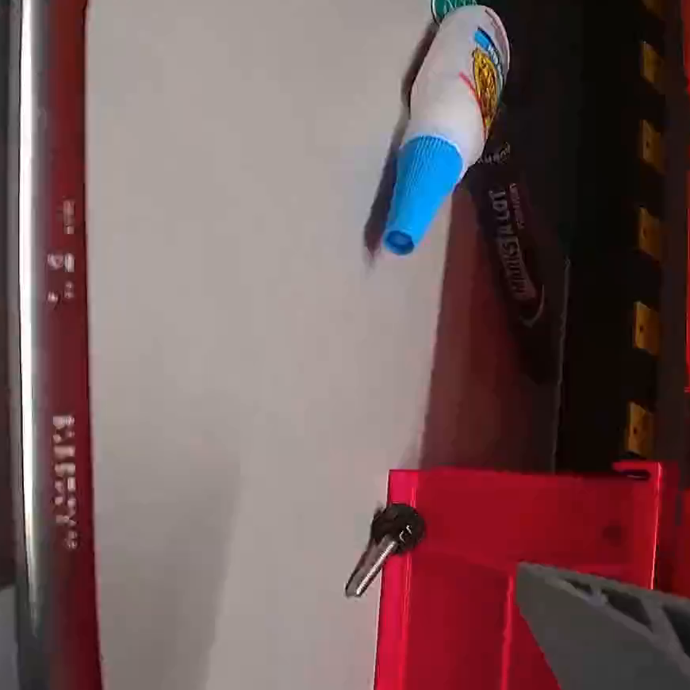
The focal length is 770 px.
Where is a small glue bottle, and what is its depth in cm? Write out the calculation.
Pixel: (453, 115)
Opposite edges: (403, 117), (484, 146)
Size in pixels = sqrt((484 - 403)**2 + (146 - 117)**2) = 86 px
Physical size ~ 2.7 cm
Distance = focal length * physical size / size in pixels = 770 * 2.7 / 86 = 24.2 cm
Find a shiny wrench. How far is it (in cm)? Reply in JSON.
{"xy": [45, 356], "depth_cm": 10.7}
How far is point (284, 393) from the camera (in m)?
0.18
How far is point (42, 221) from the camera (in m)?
0.11
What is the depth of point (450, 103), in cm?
22.7
